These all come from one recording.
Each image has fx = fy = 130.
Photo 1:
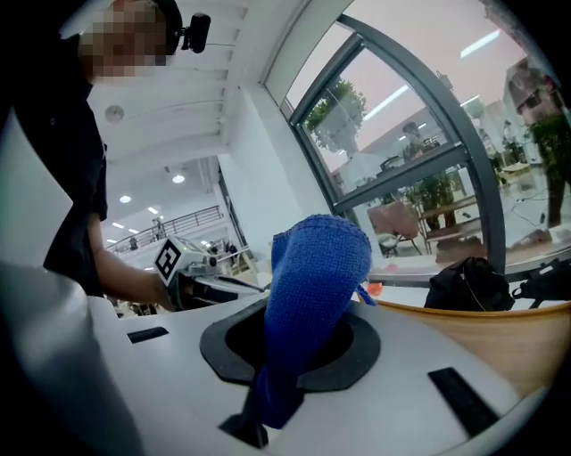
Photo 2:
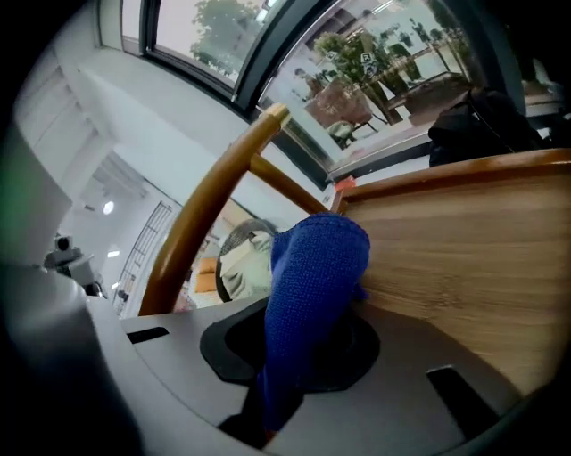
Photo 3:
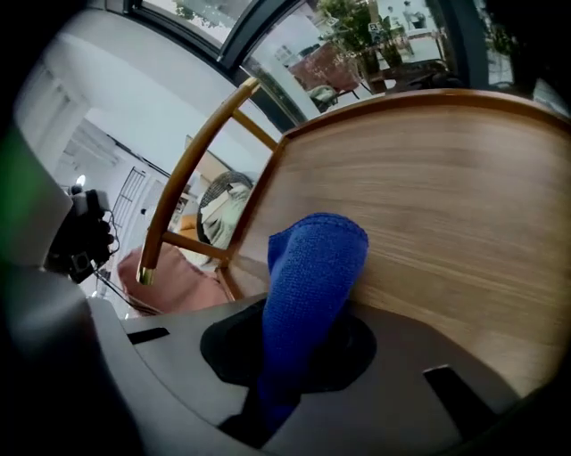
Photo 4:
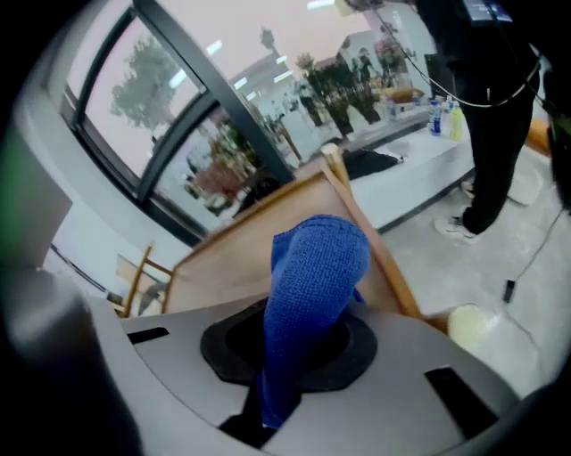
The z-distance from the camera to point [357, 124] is 25.3 in.
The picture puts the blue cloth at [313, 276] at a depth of 2.1 in.
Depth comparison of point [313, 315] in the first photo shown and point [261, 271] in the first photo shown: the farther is point [261, 271] in the first photo shown.
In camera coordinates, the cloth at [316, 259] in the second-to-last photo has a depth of 2.3 in.
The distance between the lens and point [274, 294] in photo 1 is 2.6 in.
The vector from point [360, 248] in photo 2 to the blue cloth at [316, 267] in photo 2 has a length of 0.9 in.
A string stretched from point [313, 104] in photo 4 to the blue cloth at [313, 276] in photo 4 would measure 33.5 in.
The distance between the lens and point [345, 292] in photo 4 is 2.2 in.
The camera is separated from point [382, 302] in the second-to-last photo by 2.8 in.
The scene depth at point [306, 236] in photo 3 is 2.5 in.
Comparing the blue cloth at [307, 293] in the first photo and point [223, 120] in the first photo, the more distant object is point [223, 120] in the first photo.
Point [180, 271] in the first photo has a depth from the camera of 6.3 in.
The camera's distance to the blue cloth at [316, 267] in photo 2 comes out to 2.2 in.
